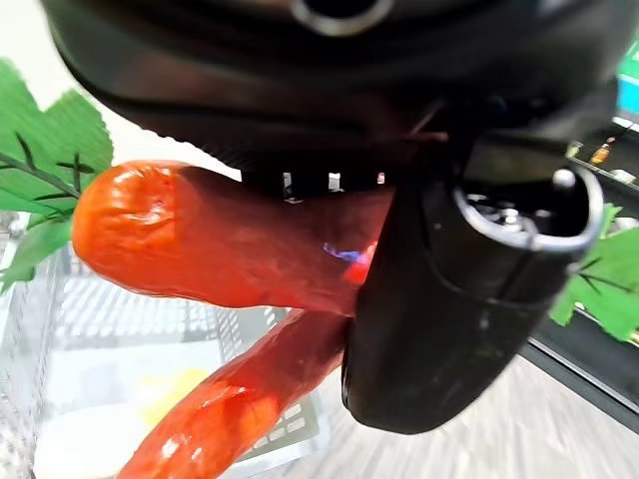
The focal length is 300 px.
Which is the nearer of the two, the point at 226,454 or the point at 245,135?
the point at 245,135

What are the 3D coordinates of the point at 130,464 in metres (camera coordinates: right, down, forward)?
(-0.064, 0.067, 0.094)

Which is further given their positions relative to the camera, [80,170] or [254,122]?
[80,170]

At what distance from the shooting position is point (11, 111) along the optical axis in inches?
2.91

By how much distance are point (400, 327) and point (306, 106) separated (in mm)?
52

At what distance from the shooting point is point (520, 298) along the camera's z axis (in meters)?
0.061

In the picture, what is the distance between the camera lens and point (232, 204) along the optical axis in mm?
79

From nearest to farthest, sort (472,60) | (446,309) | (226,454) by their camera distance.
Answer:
(472,60), (446,309), (226,454)

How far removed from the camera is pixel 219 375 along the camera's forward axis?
4.05 inches

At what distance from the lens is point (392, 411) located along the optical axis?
89 mm

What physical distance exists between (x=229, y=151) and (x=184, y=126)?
0.011 metres

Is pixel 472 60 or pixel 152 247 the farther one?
pixel 152 247

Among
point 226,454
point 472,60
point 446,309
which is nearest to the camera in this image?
point 472,60

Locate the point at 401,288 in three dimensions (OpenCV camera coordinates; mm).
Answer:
(15, 9, 69)

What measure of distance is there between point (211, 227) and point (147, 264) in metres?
0.018

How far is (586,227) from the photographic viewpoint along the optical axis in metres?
0.056

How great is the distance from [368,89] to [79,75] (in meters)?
0.052

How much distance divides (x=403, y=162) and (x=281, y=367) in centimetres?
7.7

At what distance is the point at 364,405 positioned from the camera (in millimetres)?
95

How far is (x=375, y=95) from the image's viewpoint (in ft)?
0.162

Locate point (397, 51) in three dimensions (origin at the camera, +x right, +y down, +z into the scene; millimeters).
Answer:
(9, -28, 43)

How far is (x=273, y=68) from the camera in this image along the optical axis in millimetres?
47

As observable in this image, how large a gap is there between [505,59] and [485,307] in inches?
1.72
